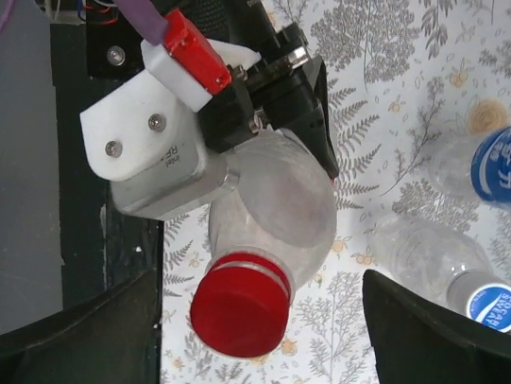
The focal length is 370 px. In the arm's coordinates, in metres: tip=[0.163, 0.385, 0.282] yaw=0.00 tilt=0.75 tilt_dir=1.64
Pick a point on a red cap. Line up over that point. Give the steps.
Red cap: pixel (239, 309)
Spot straight below the gripper: (258, 278)
Offset right in the image ≈ -0.003 m
Offset up in the image ≈ -0.001 m
Image right, in the arm's axes = (cos(yaw), sin(yaw)) = (cos(0.00), sin(0.00)) = (1.000, 0.000)
Image up, in the arm's axes = (-sin(yaw), cos(yaw)) = (0.000, 1.000)
Move = offset right * image right + offset up * image up = -0.003 * (1.000, 0.000) + (-0.001) * (0.000, 1.000) = (-0.003, -0.001) m
Goal = tip + move = (0.163, 0.385) + (-0.003, -0.001) = (0.160, 0.384) m
Length of the move = sqrt((-0.003)^2 + (-0.001)^2) = 0.003 m
Lined up before the move (within 0.02 m)? 0.003 < 0.02, so yes
